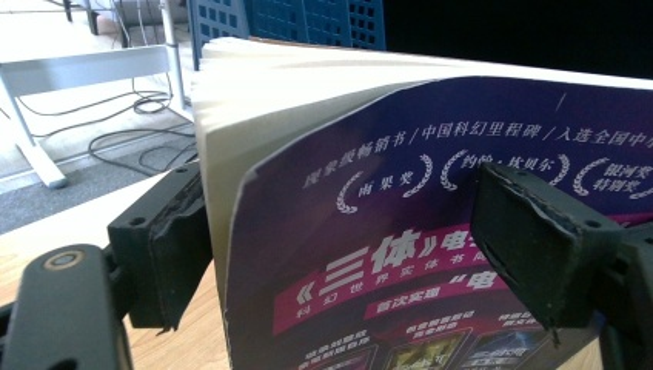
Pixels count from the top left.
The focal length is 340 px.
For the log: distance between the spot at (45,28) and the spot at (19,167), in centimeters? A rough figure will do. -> 203 centimeters.
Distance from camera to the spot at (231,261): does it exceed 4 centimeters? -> Yes.
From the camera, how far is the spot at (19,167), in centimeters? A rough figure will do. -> 141 centimeters.
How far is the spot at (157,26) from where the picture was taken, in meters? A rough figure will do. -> 2.48 meters.
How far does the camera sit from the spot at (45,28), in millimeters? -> 2713 millimeters.
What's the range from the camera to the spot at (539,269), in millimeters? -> 76 millimeters.
